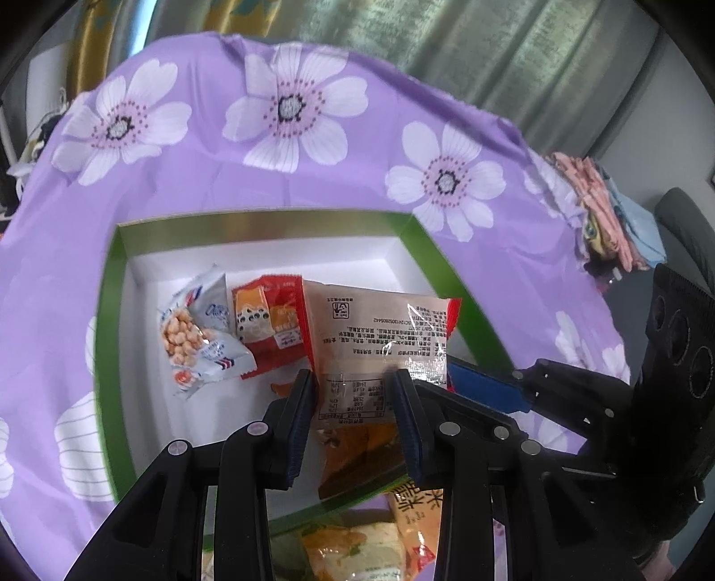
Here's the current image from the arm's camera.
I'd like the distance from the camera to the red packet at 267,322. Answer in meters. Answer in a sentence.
The red packet at 267,322 is at a depth of 0.199 m.
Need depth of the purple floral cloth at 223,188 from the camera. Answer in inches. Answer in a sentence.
The camera is separated from the purple floral cloth at 223,188 by 11.4 in.
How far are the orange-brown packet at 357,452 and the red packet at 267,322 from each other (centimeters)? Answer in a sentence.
The distance of the orange-brown packet at 357,452 from the red packet at 267,322 is about 11.4 cm.
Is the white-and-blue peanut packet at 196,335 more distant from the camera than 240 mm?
No.
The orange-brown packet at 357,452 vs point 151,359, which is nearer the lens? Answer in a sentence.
Looking at the orange-brown packet at 357,452 and point 151,359, the camera sits closer to the orange-brown packet at 357,452.
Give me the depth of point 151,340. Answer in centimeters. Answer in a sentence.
Point 151,340 lies at roughly 16.8 cm from the camera.
